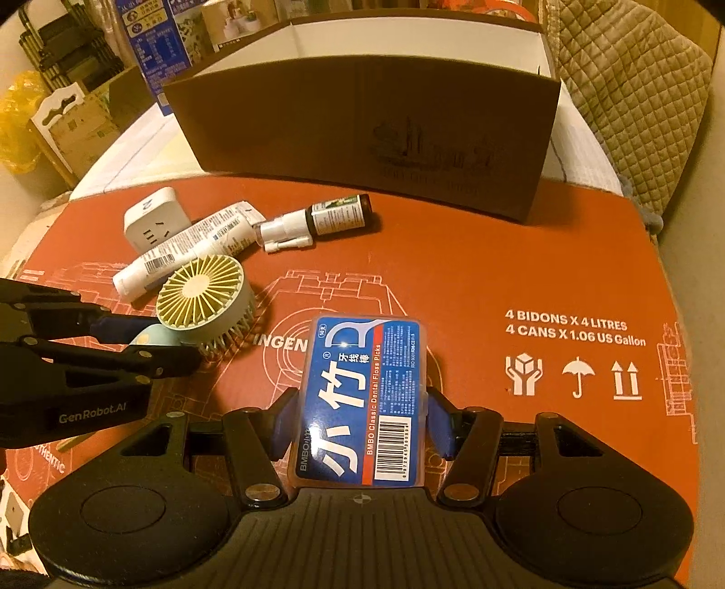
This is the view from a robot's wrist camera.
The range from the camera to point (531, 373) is 174 mm.
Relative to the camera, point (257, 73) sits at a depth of 197 mm.
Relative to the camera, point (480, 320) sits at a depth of 197 mm.
